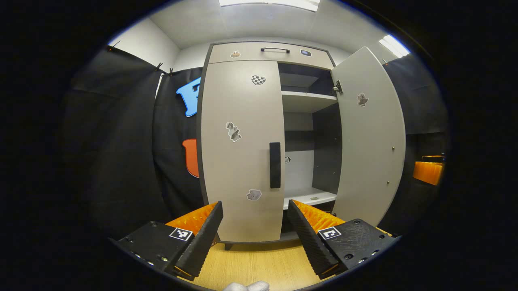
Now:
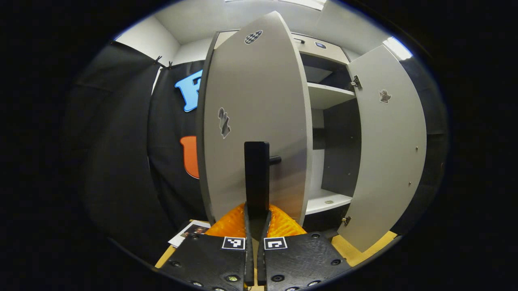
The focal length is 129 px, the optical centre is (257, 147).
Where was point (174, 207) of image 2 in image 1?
[176, 205]
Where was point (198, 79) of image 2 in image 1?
[197, 86]
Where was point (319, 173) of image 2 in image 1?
[309, 173]
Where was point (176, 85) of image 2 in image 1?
[177, 91]
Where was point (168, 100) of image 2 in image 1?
[171, 106]
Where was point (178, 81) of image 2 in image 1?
[179, 88]
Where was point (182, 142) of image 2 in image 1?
[184, 145]
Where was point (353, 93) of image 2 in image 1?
[335, 97]
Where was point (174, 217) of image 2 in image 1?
[176, 213]
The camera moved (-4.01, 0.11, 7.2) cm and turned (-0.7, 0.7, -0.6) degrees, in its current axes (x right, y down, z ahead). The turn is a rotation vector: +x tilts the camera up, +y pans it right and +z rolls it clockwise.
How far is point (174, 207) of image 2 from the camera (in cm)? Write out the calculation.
Match in image 1: (176, 205)
Lens distortion: too large to triangulate
Depth ≈ 71.1 cm
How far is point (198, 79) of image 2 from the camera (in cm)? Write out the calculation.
Match in image 1: (197, 86)
Lens distortion: too large to triangulate
Depth ≈ 72.4 cm
